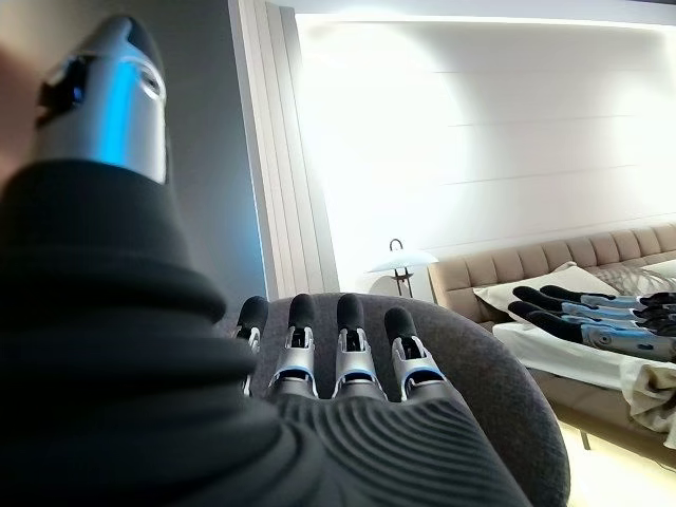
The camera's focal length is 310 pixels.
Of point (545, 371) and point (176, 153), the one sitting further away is point (545, 371).
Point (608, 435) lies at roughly 40.4 inches from the camera.
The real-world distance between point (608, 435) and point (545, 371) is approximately 16.6 inches.
